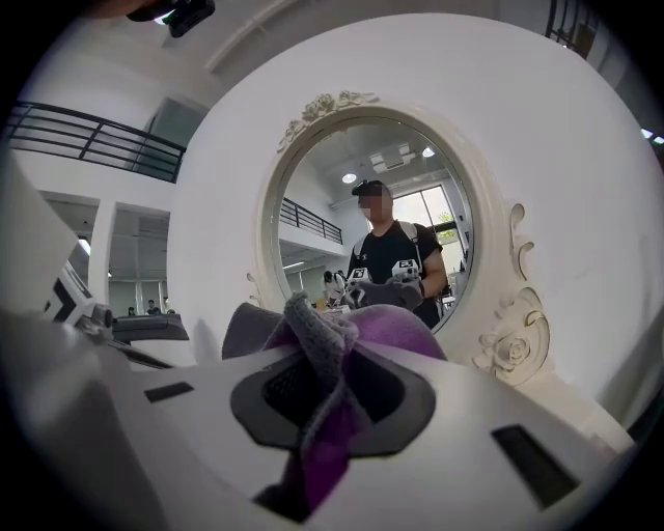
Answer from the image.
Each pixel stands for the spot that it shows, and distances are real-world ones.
Query: Determine the distance from pixel 254,364 to pixel 322,381.
Result: Approximately 4.5 cm
Query: Determine the distance from pixel 249,298 to pixel 369,255.
Result: Approximately 61.9 cm
Query: Determine the distance from pixel 468,274 to pixel 336,131.
Result: Approximately 47.2 cm
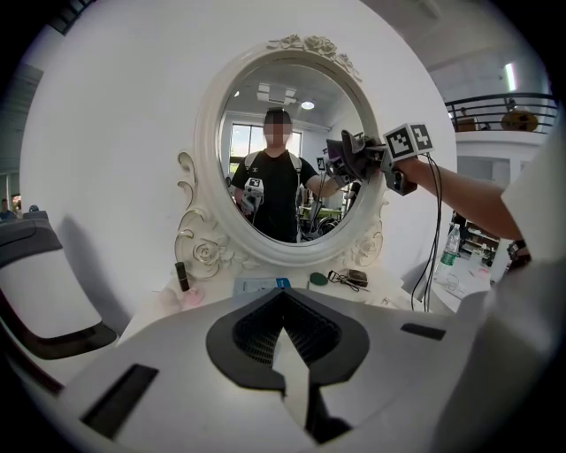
Query: Determine the distance from pixel 193,284 to pixel 369,204.
Result: Approximately 54.9 cm
Query: Determine the distance from pixel 316,275 to pixel 198,148.
Result: Approximately 44.6 cm
Query: Determine the distance from pixel 204,292 to pixel 232,220.
Result: Approximately 19.4 cm
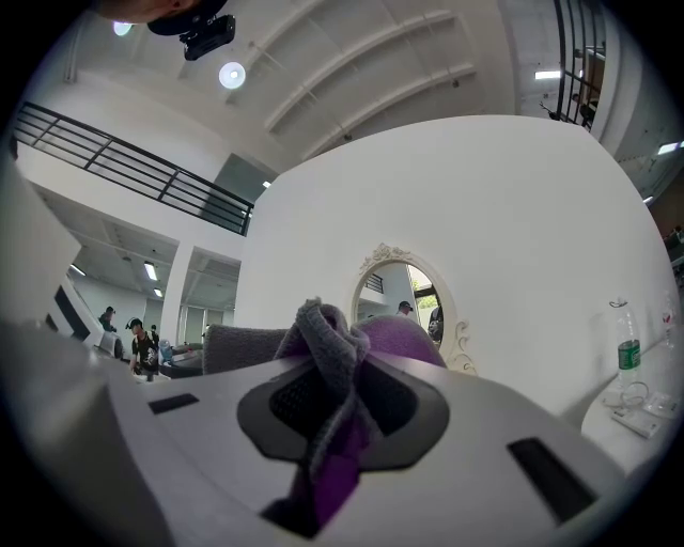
Query: Determine the distance from pixel 418,187 to pixel 247,359.
Result: Approximately 101.8 cm
Query: Determine the distance from pixel 491,248 to pixel 389,137.
Result: Approximately 116.2 cm
Query: Determine the distance from pixel 207,225 to pixel 266,218.
Result: Approximately 97.7 cm
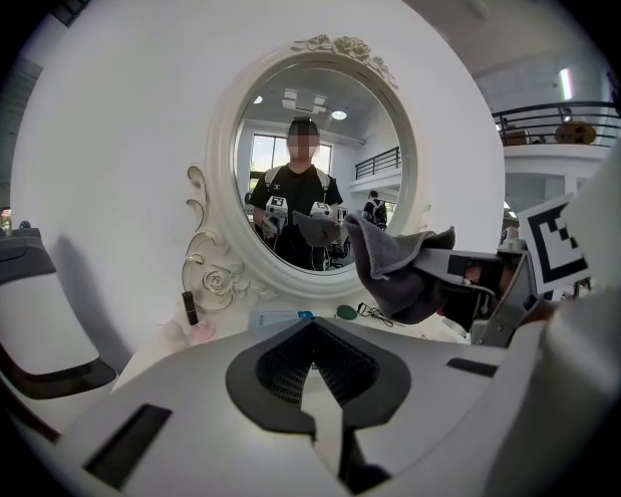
Query: Determine the distance from pixel 231,207 to pixel 212,320.
Result: Approximately 24.9 cm
Query: Determine the distance from pixel 404,172 to pixel 180,184.
Result: Approximately 55.4 cm
Query: Determine the distance from pixel 186,281 to pixel 177,302.
Result: Approximately 7.1 cm
